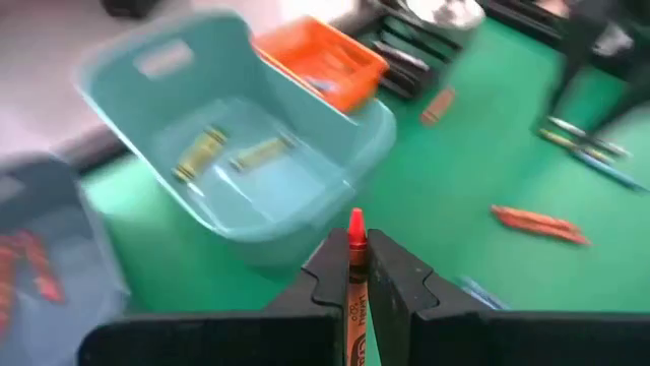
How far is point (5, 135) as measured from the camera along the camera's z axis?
150.6 centimetres

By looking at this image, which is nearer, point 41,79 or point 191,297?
point 191,297

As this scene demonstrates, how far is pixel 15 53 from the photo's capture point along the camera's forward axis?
1.846 m

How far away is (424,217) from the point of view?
0.367 m

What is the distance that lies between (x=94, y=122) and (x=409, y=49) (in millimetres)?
1637

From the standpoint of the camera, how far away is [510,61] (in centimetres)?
53.6

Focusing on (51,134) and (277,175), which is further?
(51,134)

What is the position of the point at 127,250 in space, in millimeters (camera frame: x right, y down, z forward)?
(-206, 66, 336)

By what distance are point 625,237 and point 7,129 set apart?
219.8 centimetres

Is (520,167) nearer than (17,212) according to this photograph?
No

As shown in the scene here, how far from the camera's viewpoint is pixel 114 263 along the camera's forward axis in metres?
0.278

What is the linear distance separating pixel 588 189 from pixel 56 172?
583 mm

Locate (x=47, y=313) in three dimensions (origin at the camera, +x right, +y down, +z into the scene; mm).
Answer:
(-254, 115, 295)

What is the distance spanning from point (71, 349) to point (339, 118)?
32.5cm

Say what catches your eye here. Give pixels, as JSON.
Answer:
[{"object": "red crayon", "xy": [354, 280]}]

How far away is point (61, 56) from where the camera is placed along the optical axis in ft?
6.037

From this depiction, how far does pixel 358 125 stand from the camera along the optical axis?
33.0 cm

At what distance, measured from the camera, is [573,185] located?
39.7cm
